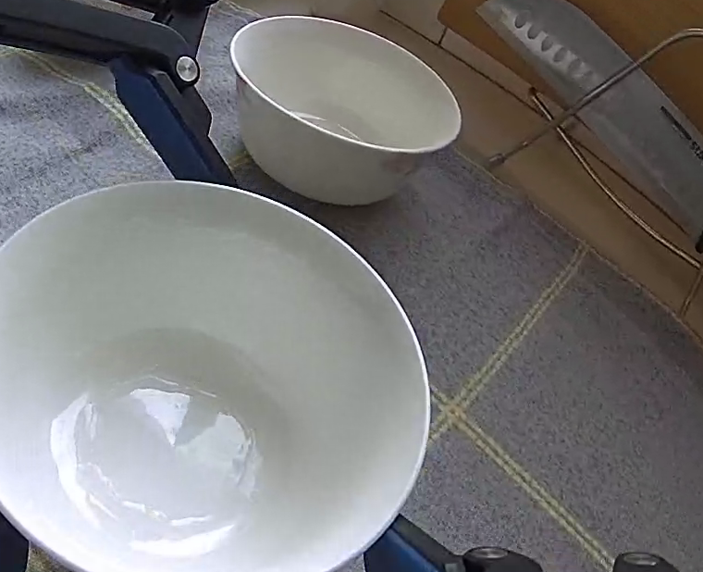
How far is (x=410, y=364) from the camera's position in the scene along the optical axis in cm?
15.7

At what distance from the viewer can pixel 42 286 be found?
0.145 meters

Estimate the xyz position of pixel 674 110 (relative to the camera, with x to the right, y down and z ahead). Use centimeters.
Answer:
(18.1, -9.7, 34.2)

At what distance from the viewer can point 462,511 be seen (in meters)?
0.248

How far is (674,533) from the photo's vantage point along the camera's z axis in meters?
0.279

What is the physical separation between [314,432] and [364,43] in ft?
0.834

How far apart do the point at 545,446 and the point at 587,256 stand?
0.142 m

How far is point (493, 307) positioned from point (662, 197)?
132 mm

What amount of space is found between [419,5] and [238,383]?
41.6cm

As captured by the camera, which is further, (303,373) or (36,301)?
(303,373)

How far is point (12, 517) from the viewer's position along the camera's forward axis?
0.102 metres

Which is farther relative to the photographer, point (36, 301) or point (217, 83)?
point (217, 83)

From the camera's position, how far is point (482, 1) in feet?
1.270

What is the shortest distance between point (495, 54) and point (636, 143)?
99 mm

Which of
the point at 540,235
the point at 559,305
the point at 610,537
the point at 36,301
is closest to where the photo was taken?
the point at 36,301

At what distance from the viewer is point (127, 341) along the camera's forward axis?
16.5 centimetres

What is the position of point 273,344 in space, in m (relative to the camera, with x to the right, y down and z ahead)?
(-0.020, 0.015, 0.173)

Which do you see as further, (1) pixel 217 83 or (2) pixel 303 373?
(1) pixel 217 83

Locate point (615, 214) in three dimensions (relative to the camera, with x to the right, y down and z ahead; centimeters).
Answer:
(17.4, -4.8, 42.5)

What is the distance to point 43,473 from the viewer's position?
0.432 ft

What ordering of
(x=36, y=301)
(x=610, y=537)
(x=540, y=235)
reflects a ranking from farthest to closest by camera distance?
(x=540, y=235)
(x=610, y=537)
(x=36, y=301)

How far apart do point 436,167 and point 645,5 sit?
0.160m

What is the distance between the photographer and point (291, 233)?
0.171 metres
